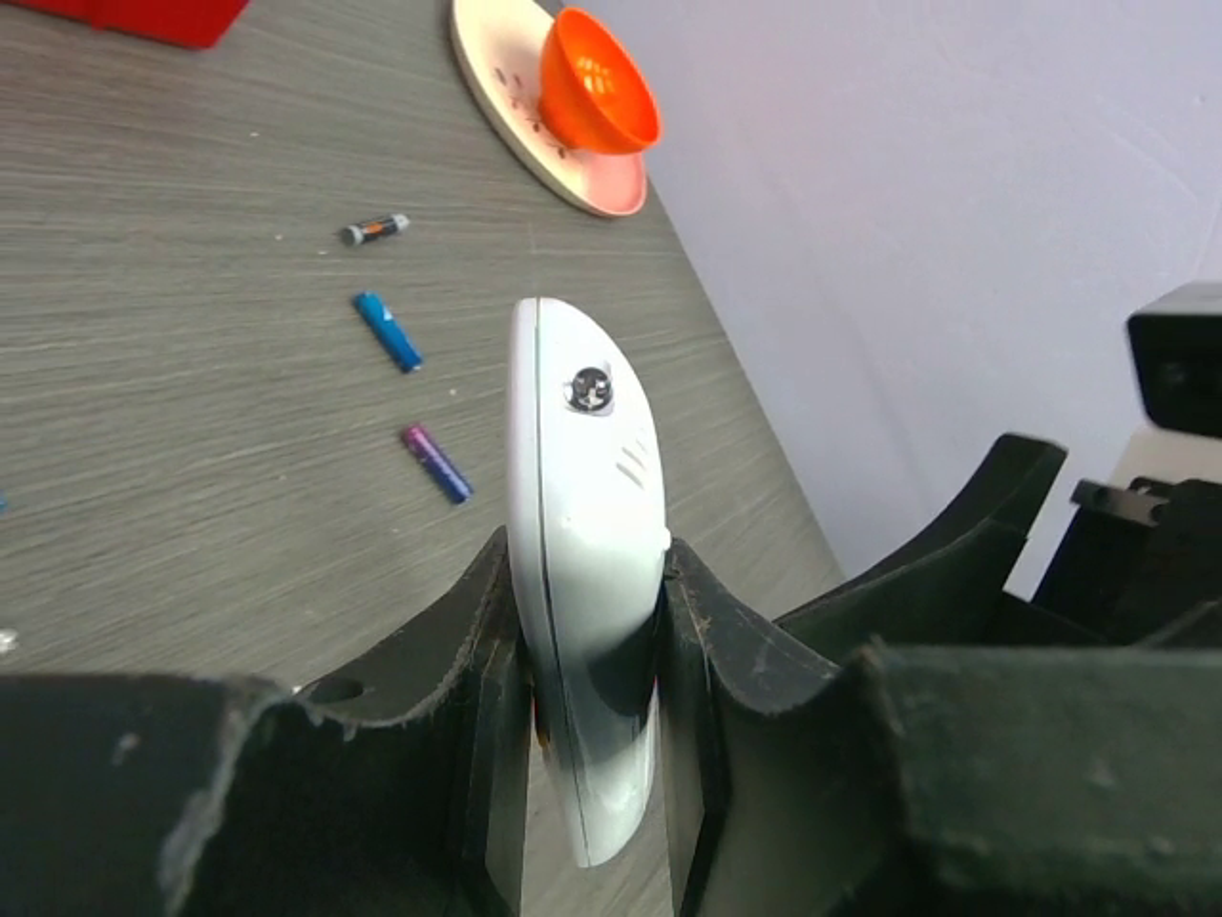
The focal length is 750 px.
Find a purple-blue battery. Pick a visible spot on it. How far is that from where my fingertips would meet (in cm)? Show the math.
Where the fingertips would meet: at (596, 554), depth ≈ 14.9 cm
Purple-blue battery: at (417, 440), depth ≈ 34.4 cm
Forward = object depth - fingertip depth = 34.4 - 14.9 = 19.5 cm
Right of the fingertips ≈ -8.7 cm
Down from the fingertips ≈ -2.8 cm
Total distance = √(forward² + right² + down²) = √(19.5² + (-8.7)² + (-2.8)²) = 21.5 cm
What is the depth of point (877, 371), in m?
0.664
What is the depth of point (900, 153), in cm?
61.6
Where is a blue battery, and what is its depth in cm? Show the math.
Pixel: (371, 306)
Opposite edges: (361, 293), (415, 369)
Span in the image = √((415 - 361)² + (369 - 293)²) = 93 px
Actual span ≈ 4.3 cm
Depth = focal length × actual span / span in the image = 750 × 4.3 / 93 = 34.7 cm
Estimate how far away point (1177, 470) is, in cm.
23.1
